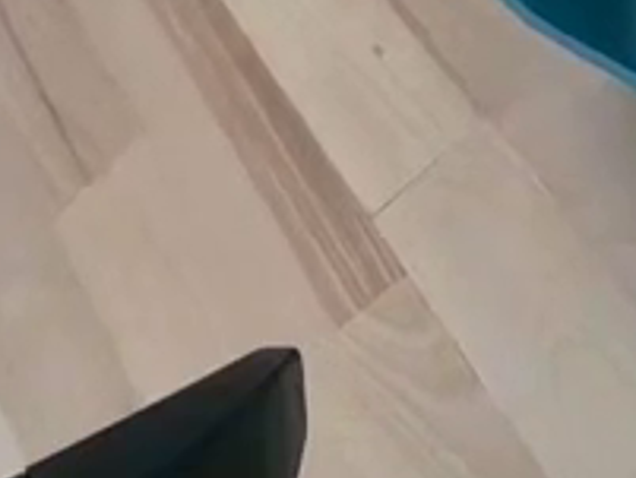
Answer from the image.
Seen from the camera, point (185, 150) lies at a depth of 348 mm.
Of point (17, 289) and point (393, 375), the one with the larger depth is point (17, 289).
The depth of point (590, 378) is 266 mm.
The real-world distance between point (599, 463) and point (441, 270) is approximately 71 mm.
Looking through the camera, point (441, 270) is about 294 mm away.
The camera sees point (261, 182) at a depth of 331 mm.
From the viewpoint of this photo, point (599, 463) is 260 mm away.
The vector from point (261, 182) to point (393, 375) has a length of 77 mm.
